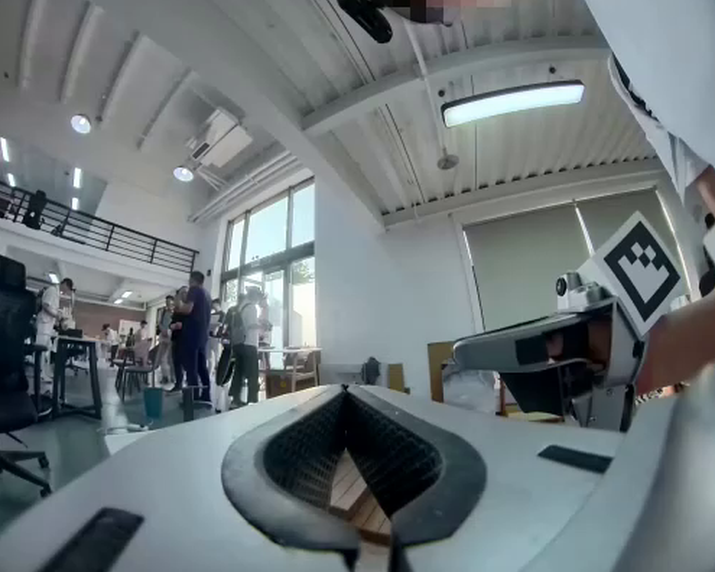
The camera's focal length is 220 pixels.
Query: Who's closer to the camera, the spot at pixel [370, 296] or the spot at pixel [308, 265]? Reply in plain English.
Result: Should be the spot at pixel [370, 296].
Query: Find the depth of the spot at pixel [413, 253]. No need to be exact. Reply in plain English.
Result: Its depth is about 3.7 metres.
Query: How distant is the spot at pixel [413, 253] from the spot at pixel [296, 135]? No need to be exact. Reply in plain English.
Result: They're about 2.6 metres apart.
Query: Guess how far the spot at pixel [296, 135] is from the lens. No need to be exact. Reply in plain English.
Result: 1.7 metres or so.
